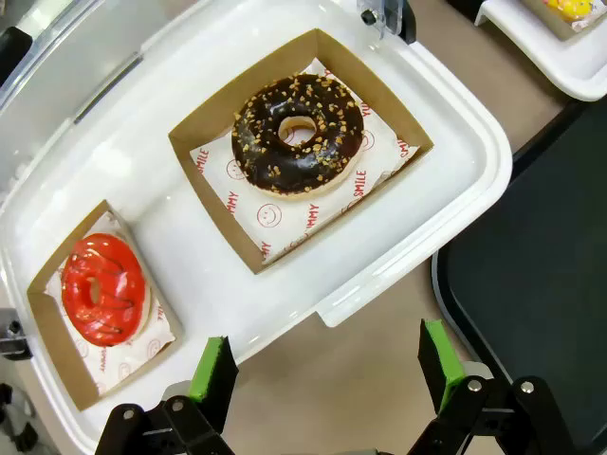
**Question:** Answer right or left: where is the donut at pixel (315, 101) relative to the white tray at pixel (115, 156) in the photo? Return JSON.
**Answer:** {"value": "right"}

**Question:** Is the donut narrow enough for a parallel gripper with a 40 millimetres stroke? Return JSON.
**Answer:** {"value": false}

